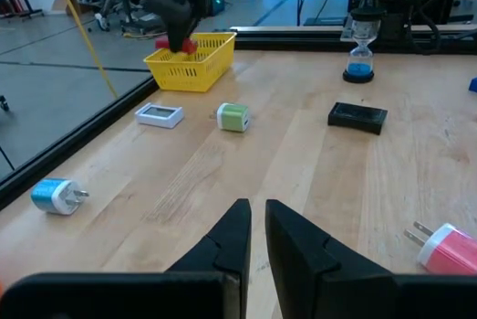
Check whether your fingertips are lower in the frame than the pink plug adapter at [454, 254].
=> no
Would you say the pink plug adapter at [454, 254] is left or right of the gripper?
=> right
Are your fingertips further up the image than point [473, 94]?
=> no
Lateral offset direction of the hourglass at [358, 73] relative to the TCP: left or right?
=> right
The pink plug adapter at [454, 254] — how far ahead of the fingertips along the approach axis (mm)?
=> 59 mm
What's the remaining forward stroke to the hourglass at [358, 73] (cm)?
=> 36.6 cm
